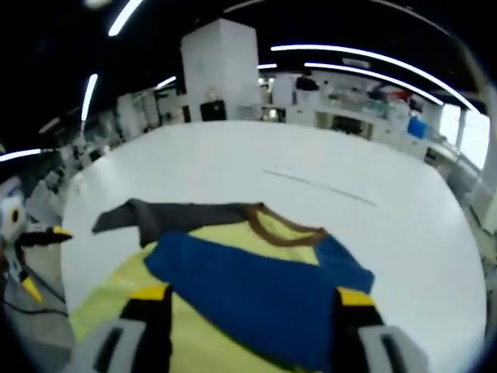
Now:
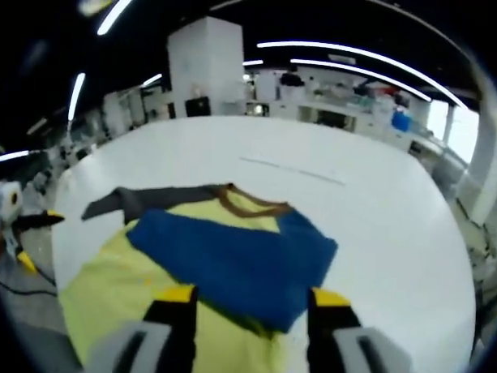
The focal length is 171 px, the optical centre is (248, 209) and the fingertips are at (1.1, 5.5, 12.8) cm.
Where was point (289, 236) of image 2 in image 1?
[327, 268]
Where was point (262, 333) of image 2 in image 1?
out of view
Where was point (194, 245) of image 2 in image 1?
[224, 279]
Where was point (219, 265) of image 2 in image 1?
[254, 304]
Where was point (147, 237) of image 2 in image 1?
[167, 265]
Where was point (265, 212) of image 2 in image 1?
[302, 239]
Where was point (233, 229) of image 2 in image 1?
[267, 261]
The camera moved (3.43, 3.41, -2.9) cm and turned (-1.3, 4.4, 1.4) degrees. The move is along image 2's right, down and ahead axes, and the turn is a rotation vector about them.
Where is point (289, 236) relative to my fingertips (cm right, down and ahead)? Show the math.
In image 1: (327, 268)
Lens distortion: too large to triangulate
Depth by eye ≈ 24.0 cm
Right of the camera = (x − centre x) × depth / focal length = (289 − 248) × 24.0 / 171 = 5.8 cm
Down from the camera = (y − centre y) × depth / focal length = (236 − 209) × 24.0 / 171 = 3.8 cm
From the fingertips = (right, down, depth) − fingertips = (5.8, 3.8, 24.0) − (1.1, 5.5, 12.8) = (4.7, -1.7, 11.2) cm
Between the fingers? no
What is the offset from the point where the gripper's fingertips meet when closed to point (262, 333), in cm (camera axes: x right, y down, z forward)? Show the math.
In image 1: out of view, so can't triangulate
Depth by eye ≈ 14.4 cm
Right of the camera ≈ 1.4 cm
Down from the camera ≈ 12.9 cm
From the fingertips = (right, down, depth) − fingertips = (1.4, 12.9, 14.4) − (1.1, 5.5, 12.8) = (0.3, 7.4, 1.6) cm
Between the fingers? no
